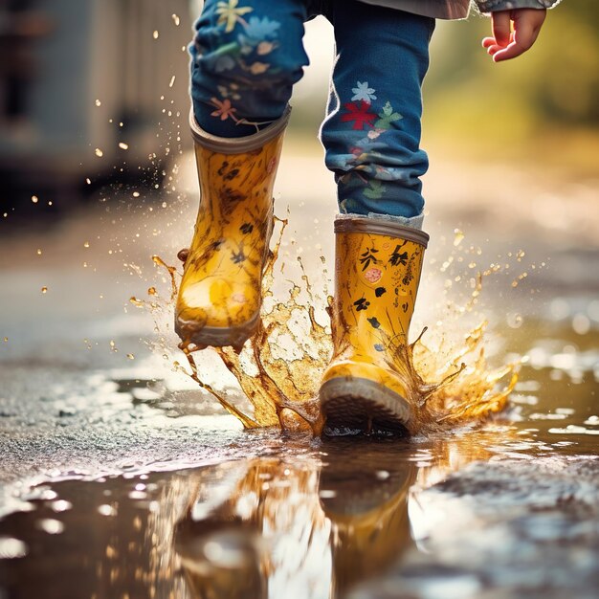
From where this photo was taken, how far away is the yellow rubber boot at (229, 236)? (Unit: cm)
around 153.2 cm
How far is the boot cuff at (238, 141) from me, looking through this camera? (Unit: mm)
around 1514 mm
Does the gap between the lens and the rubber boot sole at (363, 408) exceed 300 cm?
no
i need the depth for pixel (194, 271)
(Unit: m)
around 1.515 m
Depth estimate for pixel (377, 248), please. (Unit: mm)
around 1531 mm
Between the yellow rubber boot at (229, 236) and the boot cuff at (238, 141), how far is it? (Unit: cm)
around 9.1 cm
